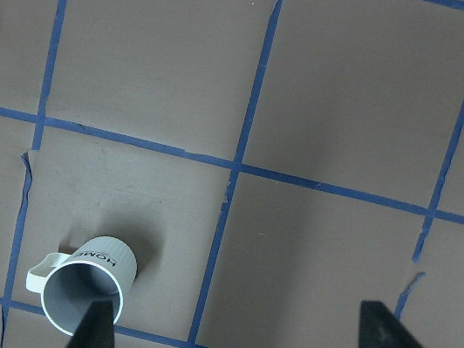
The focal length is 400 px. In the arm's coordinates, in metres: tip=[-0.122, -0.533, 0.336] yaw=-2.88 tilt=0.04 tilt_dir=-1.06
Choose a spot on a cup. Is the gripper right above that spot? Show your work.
Cup: pixel (86, 286)
Spot straight below the gripper: (217, 194)
Gap right in the image ≈ -0.165 m
Gap up in the image ≈ -0.112 m
Image right, in the arm's axes = (cos(yaw), sin(yaw)) = (cos(-2.88), sin(-2.88)) = (-0.966, -0.259)
Image up, in the arm's axes = (-sin(yaw), cos(yaw)) = (0.259, -0.966)
Move = gap right · image right + gap up · image up = -0.165 · (-0.966, -0.259) + (-0.112) · (0.259, -0.966) = (0.130, 0.151) m
Target = tip + move = (-0.122, -0.533) + (0.130, 0.151) = (0.008, -0.382) m
Distance to move = √(0.130² + 0.151²) = 0.199 m
Lined up (within 0.02 m)? 0.199 ≥ 0.02, so no
